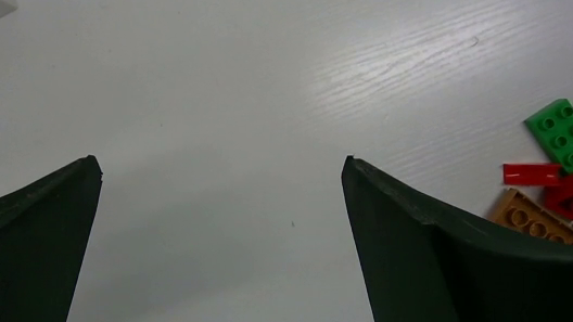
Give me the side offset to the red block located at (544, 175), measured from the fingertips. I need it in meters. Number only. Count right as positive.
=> 0.237
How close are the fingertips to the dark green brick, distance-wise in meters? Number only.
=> 0.297
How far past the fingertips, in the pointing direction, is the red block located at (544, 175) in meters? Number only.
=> 0.085
